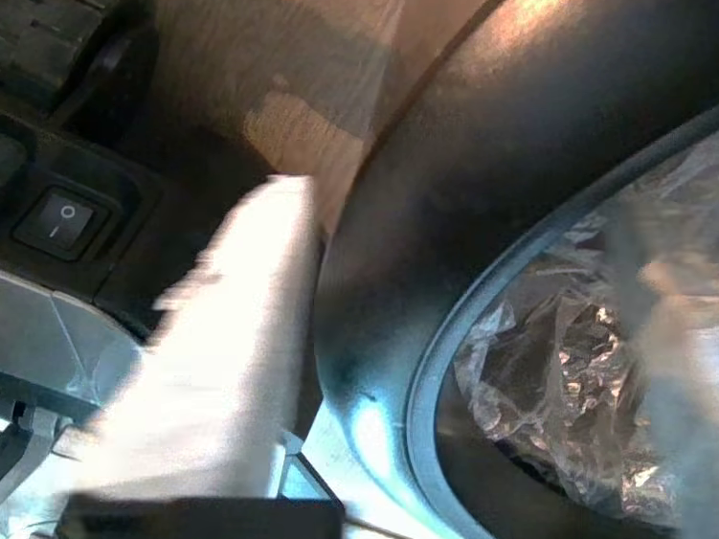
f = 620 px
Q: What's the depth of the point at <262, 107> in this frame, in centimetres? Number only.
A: 46.0
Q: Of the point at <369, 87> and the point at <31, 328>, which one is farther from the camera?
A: point at <369, 87>
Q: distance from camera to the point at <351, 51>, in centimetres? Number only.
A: 41.3
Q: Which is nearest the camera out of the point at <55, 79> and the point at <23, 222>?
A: point at <23, 222>
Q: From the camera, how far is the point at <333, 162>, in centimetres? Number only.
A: 48.7
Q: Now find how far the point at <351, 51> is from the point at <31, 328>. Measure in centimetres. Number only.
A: 26.0
